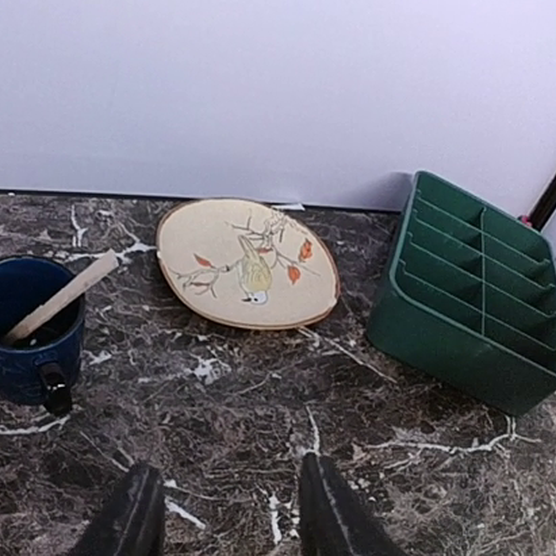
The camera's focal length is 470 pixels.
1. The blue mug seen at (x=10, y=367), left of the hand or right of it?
Left.
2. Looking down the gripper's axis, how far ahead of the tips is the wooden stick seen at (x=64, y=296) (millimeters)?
212 mm.
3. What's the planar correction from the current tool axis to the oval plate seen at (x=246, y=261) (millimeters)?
Right: 25 mm, down: 146 mm.
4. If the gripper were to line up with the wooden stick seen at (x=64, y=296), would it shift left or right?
Left.
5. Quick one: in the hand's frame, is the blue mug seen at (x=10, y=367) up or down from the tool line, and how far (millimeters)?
Down: 112 mm.
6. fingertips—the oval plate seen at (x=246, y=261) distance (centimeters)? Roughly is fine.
41 cm.
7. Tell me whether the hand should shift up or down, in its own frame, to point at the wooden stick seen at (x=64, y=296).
Down.
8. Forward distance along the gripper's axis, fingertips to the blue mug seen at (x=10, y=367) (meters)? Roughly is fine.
0.16 m.
